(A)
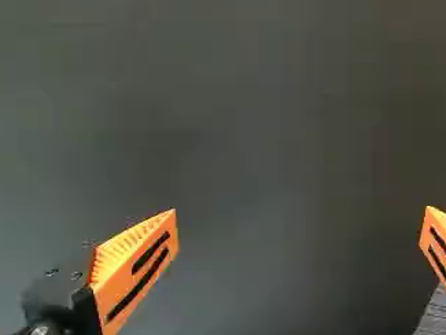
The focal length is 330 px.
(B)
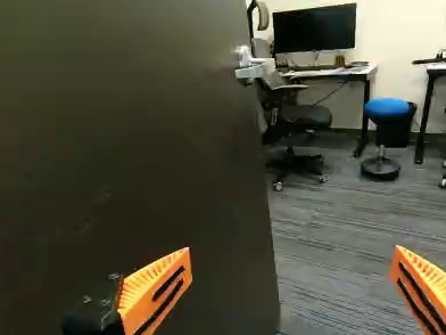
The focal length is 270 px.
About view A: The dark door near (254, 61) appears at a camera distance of 31.7 cm.
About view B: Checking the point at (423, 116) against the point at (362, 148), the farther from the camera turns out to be the point at (362, 148).
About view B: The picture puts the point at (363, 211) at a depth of 163.0 cm.
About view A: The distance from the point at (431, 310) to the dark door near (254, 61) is 107.6 cm.
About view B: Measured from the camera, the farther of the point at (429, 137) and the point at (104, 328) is the point at (429, 137).
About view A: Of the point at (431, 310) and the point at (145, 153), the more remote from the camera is the point at (431, 310).
